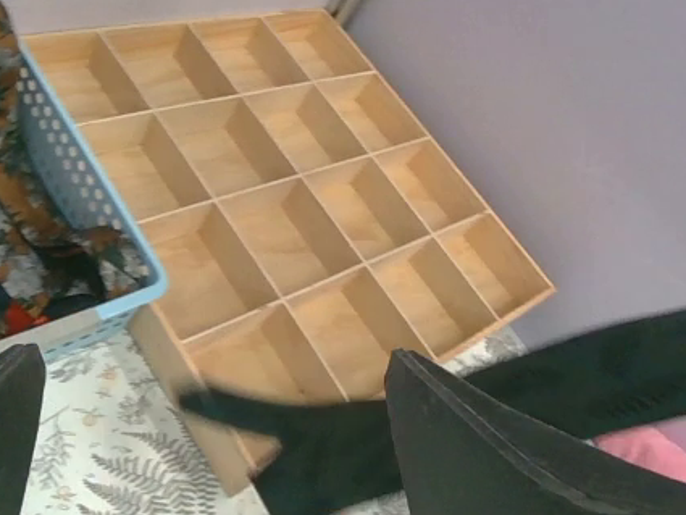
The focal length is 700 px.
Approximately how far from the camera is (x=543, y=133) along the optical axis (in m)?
0.791

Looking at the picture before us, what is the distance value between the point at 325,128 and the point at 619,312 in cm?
37.0

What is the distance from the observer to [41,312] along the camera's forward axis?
1.623 ft

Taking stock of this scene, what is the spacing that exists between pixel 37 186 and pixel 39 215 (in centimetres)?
3.1

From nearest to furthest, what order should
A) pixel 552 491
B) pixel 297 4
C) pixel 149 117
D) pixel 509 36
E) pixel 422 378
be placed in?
pixel 552 491, pixel 422 378, pixel 149 117, pixel 509 36, pixel 297 4

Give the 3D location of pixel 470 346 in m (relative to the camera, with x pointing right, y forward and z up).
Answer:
(0.118, 0.690, -0.085)

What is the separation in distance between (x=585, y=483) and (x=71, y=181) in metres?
0.526

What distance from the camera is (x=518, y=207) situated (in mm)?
832

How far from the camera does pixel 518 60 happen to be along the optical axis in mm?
787

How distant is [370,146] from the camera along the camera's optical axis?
80.9cm

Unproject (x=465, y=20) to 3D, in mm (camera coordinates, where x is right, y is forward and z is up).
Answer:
(132, 811, 264)

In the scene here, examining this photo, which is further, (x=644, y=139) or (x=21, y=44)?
(x=644, y=139)

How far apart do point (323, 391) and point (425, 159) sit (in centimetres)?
35.4

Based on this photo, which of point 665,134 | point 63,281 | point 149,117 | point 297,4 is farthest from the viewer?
point 297,4

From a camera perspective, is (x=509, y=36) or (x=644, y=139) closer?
(x=644, y=139)

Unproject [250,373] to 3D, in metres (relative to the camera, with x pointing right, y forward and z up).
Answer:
(-0.080, 0.584, -0.099)

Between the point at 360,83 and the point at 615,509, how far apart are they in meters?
0.805

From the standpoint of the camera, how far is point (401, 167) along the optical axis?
823 millimetres

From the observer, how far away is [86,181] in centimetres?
52.8

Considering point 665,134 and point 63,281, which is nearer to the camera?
point 63,281

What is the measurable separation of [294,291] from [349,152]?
0.187 m

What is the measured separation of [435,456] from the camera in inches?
4.80

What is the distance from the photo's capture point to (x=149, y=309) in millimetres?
517
